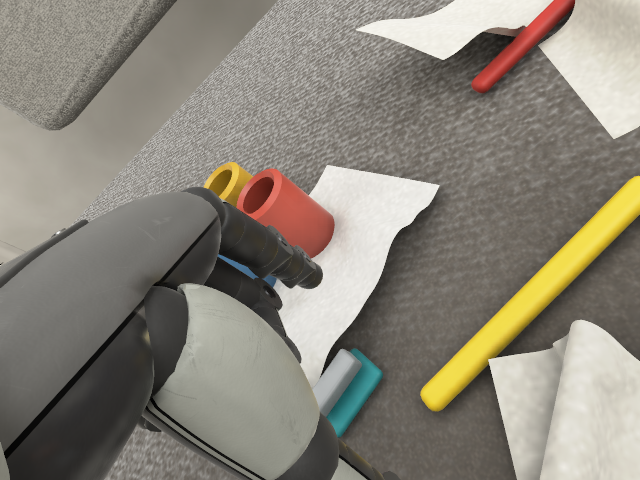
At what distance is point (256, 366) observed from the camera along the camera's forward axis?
0.078 metres

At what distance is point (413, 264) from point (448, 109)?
0.122m

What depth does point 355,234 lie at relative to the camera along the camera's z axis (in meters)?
0.313

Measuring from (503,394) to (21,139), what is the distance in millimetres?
2018

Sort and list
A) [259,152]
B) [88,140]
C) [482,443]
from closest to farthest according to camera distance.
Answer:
[482,443] → [259,152] → [88,140]

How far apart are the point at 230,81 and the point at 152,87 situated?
1316 mm

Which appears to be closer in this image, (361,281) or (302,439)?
(302,439)

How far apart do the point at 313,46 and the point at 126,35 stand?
71.7cm

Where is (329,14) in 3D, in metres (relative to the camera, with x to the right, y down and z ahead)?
(0.011, -0.259, 0.525)

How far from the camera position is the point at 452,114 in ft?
1.056

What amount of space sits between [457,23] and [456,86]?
0.174 feet

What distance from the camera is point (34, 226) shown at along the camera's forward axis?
1.983 m

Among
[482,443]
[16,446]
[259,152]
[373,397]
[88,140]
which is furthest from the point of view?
[88,140]

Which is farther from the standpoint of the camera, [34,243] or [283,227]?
[34,243]

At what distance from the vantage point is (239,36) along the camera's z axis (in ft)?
5.732

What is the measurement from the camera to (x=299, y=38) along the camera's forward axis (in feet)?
1.791

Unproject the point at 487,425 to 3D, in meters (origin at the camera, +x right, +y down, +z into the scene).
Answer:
(0.077, 0.086, 0.211)

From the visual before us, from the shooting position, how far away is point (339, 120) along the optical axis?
0.409 metres

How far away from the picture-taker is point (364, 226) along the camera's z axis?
308 millimetres

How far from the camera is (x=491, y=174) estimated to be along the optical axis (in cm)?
27.7

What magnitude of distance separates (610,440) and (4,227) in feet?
7.534

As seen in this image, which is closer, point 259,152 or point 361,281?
point 361,281

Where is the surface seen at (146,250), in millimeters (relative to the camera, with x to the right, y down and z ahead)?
(-31, 2, 80)
